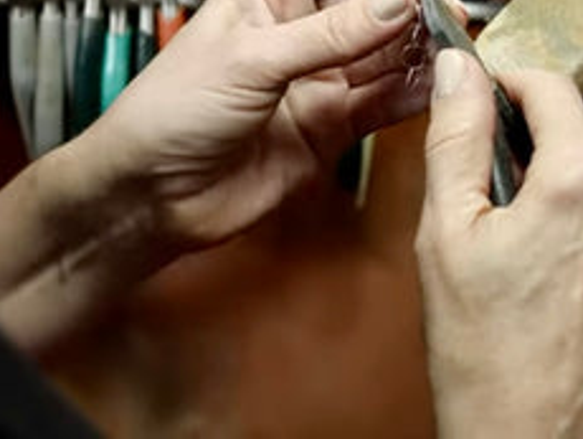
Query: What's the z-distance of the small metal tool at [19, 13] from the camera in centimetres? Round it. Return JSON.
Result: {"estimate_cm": 102}
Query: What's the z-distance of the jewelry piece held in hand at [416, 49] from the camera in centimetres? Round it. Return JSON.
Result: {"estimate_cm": 87}
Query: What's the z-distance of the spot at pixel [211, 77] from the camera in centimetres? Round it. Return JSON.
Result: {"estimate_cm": 87}
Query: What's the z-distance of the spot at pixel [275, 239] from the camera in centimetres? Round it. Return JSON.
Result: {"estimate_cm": 105}
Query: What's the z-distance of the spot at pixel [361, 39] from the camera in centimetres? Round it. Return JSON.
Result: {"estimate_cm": 84}
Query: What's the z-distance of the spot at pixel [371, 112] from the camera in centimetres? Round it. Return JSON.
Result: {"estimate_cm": 91}
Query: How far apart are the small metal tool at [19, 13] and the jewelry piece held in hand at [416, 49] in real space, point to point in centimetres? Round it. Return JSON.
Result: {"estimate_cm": 24}
